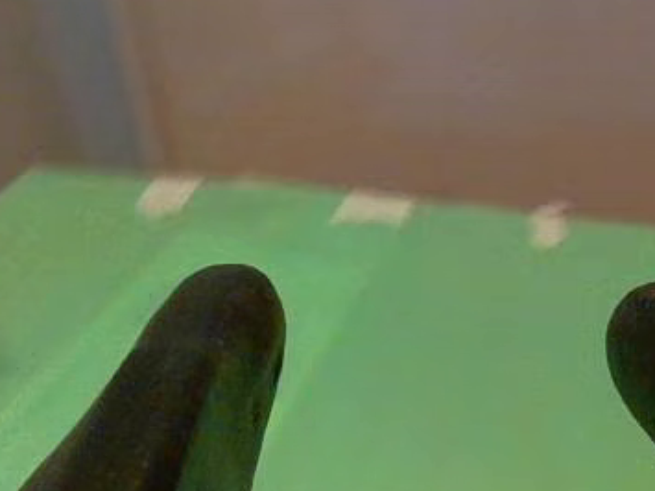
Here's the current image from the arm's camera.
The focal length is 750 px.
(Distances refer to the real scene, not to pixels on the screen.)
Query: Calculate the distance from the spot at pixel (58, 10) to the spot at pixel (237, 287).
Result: 92.0 cm.
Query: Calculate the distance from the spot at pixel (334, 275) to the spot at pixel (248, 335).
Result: 32.8 cm.
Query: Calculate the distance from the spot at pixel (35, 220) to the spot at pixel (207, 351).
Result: 44.6 cm.
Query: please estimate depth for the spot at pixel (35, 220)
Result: 48.9 cm.
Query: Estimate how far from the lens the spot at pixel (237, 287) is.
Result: 9.5 cm.
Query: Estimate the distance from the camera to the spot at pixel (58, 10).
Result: 91.6 cm.
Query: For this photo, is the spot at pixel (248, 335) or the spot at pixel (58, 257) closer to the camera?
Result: The spot at pixel (248, 335).
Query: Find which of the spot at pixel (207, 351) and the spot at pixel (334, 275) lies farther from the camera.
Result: The spot at pixel (334, 275).
